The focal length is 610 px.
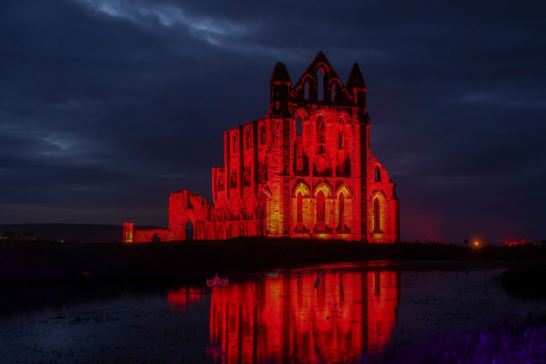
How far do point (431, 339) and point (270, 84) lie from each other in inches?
1678

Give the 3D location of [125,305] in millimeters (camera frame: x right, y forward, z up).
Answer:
(-4785, 19766, -3999)

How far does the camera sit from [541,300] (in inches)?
797

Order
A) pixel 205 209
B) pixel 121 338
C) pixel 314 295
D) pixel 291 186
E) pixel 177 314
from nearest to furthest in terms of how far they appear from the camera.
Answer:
pixel 121 338
pixel 177 314
pixel 314 295
pixel 291 186
pixel 205 209

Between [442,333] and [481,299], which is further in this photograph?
[481,299]

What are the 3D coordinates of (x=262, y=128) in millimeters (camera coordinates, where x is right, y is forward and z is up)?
(-992, 58344, 5175)

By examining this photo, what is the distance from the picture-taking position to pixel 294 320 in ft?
54.2

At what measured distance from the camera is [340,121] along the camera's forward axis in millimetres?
56656

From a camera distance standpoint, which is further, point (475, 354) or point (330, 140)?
point (330, 140)

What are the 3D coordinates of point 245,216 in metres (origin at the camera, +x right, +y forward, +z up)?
(-2.68, 58.97, -3.35)

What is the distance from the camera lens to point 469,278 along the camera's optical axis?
27844mm

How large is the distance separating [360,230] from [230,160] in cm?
1679

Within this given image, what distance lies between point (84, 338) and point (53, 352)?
134cm

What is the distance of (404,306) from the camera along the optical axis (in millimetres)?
18875

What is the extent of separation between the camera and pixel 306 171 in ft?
182

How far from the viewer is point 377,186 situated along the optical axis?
5756 cm

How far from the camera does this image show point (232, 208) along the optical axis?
6253cm

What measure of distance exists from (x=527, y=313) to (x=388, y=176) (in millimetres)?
41268

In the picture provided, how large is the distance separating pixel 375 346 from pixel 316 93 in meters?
44.1

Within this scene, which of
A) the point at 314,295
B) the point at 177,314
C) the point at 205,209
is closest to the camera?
the point at 177,314

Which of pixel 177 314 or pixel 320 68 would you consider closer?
pixel 177 314

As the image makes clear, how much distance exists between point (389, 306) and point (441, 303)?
1.86 m

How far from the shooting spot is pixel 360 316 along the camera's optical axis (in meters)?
17.2
